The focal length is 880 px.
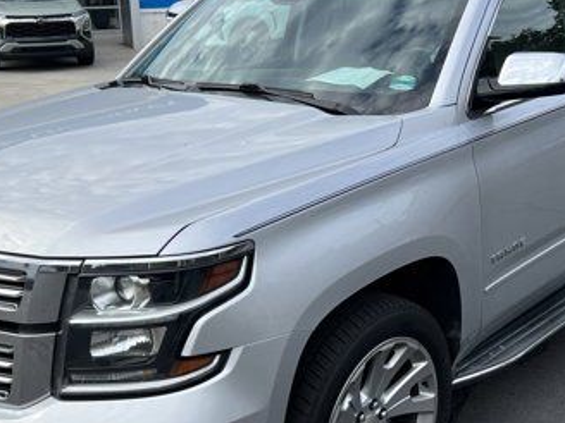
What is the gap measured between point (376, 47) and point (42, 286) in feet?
5.69

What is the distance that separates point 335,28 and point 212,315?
1.76 meters

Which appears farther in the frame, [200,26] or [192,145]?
[200,26]

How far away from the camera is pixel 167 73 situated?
158 inches

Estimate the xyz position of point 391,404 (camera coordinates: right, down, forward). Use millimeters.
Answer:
(357, 632, 2842)

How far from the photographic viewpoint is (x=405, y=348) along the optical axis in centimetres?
284

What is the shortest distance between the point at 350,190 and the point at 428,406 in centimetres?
89

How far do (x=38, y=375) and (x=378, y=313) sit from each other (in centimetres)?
101

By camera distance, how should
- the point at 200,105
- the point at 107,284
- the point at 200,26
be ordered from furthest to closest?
the point at 200,26 > the point at 200,105 > the point at 107,284

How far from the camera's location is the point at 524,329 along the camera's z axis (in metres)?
3.57

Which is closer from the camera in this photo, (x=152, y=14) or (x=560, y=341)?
(x=560, y=341)

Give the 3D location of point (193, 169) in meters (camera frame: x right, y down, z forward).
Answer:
(-0.26, -0.12, 2.60)

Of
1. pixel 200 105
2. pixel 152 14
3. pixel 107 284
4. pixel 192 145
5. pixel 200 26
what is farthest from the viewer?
pixel 152 14

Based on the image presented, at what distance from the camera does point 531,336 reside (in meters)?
3.50

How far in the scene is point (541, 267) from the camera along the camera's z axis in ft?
11.7

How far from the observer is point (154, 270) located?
219 centimetres

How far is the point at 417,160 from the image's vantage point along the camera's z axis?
111 inches

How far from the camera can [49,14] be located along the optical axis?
1635 centimetres

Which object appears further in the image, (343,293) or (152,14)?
(152,14)

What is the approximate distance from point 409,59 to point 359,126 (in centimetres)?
50

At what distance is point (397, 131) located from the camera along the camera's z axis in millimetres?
2899

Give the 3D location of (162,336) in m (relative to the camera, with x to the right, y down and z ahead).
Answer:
(-0.30, 0.31, 2.21)

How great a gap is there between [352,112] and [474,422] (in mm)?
1476
